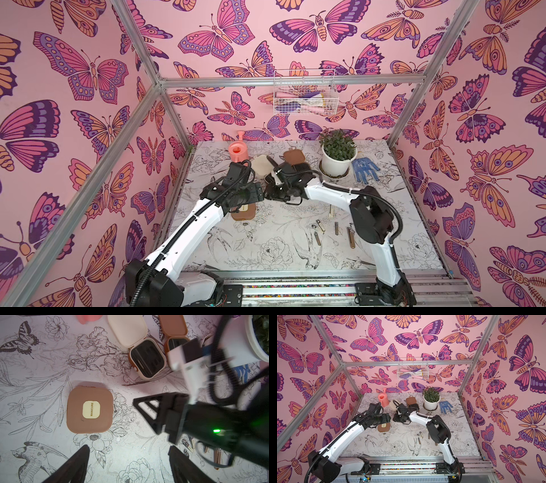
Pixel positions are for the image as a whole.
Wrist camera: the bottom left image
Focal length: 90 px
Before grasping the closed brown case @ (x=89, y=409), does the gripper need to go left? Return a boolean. true
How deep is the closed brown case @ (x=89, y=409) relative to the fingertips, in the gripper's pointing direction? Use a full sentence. The forward distance from the fingertips along the approach axis to the closed brown case @ (x=89, y=409) is 13.8 centimetres.
